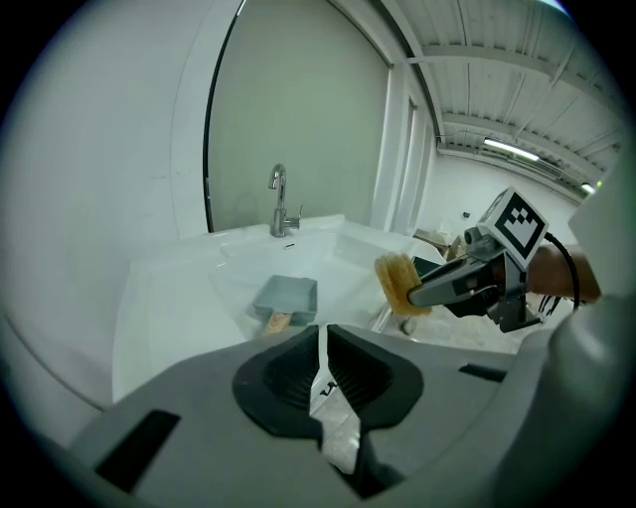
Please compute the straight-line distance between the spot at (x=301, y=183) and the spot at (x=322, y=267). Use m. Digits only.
0.531

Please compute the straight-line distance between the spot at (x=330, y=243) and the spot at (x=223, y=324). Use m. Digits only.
0.605

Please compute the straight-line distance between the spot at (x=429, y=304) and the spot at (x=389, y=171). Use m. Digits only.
1.783

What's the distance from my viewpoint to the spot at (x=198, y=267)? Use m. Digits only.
0.367

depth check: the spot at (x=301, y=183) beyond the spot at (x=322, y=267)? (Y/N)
Y

